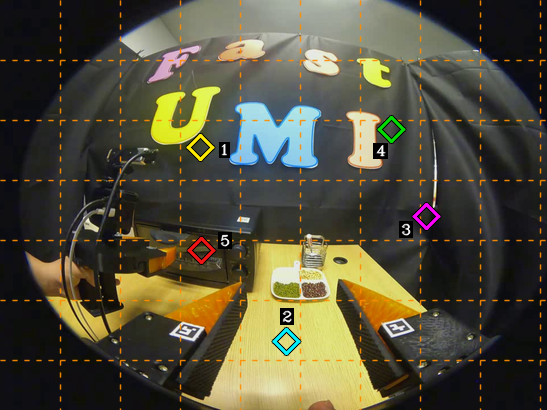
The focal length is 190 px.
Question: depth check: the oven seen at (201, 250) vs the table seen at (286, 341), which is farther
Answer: oven

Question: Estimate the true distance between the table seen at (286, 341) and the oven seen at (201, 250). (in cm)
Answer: 28.6

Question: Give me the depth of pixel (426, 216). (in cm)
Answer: 62.0

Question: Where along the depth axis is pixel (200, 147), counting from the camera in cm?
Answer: 64.6

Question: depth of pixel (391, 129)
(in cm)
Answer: 61.3

